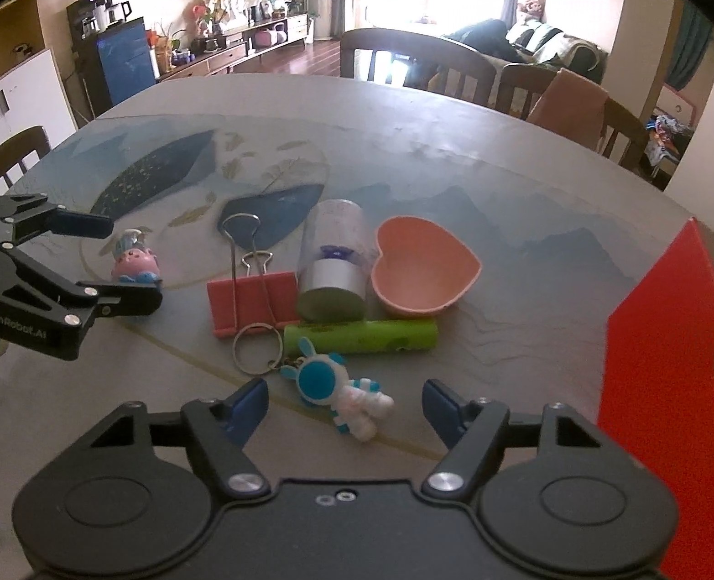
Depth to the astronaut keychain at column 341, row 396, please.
Approx. 0.146 m.
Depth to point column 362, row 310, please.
Approx. 0.167 m.
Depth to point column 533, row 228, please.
Approx. 0.250 m.
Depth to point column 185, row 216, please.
Approx. 0.242 m.
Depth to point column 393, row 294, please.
Approx. 0.179 m.
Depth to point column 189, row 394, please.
Approx. 0.156 m.
